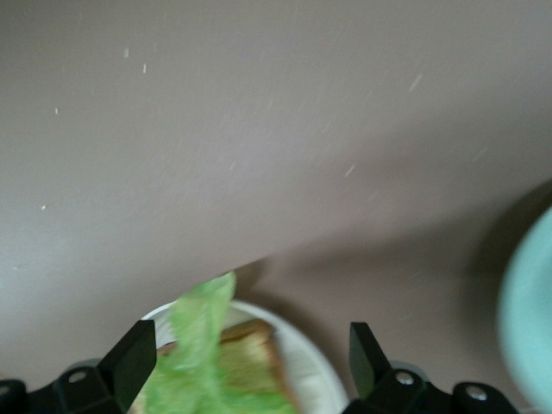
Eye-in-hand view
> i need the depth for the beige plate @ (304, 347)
around 24.6 cm
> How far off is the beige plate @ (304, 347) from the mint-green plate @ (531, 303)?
around 15.2 cm
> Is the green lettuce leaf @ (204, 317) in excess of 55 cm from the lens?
no
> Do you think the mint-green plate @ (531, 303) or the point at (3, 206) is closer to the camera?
the mint-green plate @ (531, 303)
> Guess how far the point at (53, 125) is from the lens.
around 28.5 cm
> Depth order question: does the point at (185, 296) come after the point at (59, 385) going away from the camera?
yes
